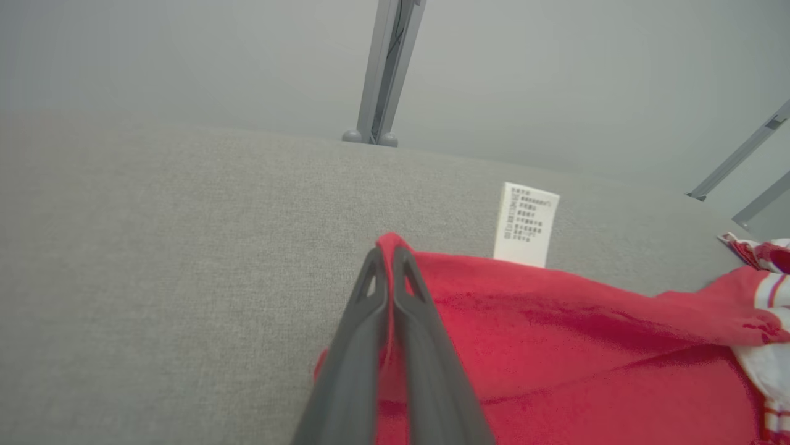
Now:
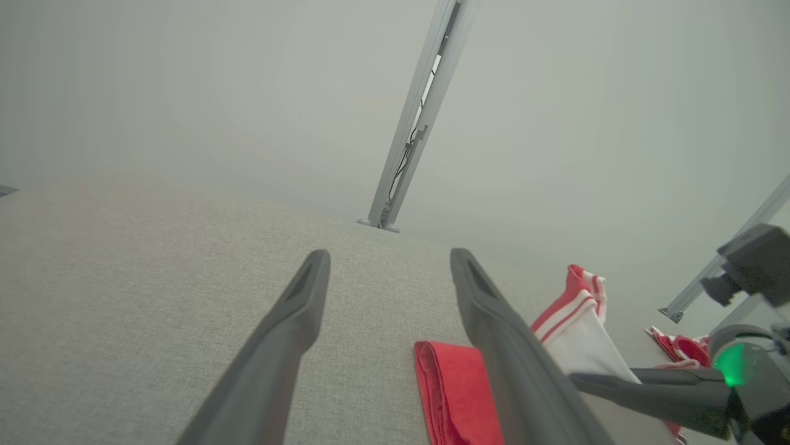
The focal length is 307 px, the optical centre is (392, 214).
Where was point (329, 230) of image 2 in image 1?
[314, 162]
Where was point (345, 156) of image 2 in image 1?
[313, 47]
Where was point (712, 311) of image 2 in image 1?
[739, 192]
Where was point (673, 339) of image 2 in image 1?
[754, 245]
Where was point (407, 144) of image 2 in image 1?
[398, 18]
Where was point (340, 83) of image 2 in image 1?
out of view
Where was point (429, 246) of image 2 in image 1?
[454, 163]
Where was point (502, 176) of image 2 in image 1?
[525, 53]
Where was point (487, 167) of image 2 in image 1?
[507, 41]
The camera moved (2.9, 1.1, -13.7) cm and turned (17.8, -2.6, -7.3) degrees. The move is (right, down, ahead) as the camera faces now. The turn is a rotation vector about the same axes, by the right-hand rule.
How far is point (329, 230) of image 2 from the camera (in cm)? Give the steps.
Match in image 1: (314, 162)
Lens distortion: small
Corrected for the turn = (314, 162) rotated by (-17.8, 2.6, 7.3) degrees = (330, 249)
Disparity in y = 249 − 230 = 19 px
Pixels from centre = 249 − 214 = 35 px
Depth = (focal length × move down − pixels from centre × move ahead) / disparity = (307 × 1.1 − 35 × (-13.7)) / 19 = (337.7 − (-479.5)) / 19 = 817.2 / 19 = 43.0 cm
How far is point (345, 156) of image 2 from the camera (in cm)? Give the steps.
Match in image 1: (313, 47)
Lens distortion: small
Corrected for the turn = (313, 47) rotated by (-17.8, 2.6, 7.3) degrees = (349, 150)
Disparity in y = 150 − 156 = -6 px, too small to triangulate
Estimated depth ≈ 69.6 cm
